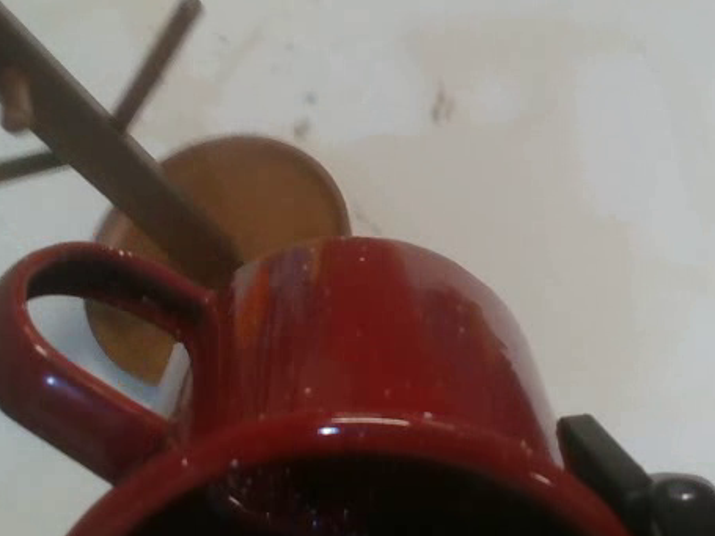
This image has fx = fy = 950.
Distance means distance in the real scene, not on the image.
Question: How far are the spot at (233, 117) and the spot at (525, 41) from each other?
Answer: Around 17.2 centimeters

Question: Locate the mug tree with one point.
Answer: (80, 156)

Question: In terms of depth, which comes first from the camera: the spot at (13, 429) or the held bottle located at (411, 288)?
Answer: No held bottle visible

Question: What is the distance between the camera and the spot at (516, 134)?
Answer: Around 50.7 centimeters

